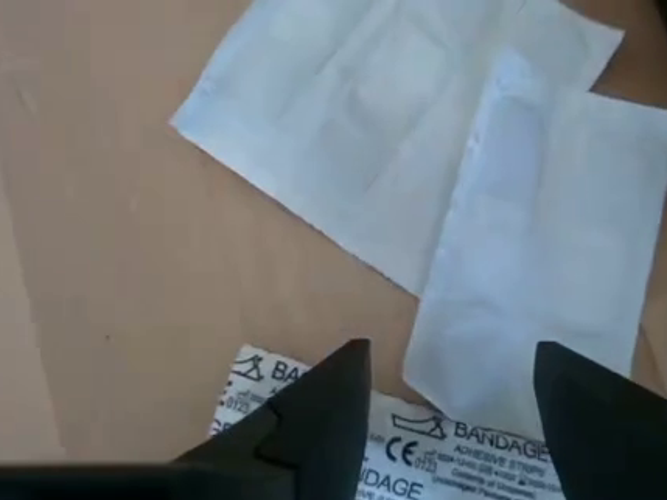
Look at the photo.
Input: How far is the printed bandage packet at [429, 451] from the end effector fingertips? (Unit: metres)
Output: 0.025 metres
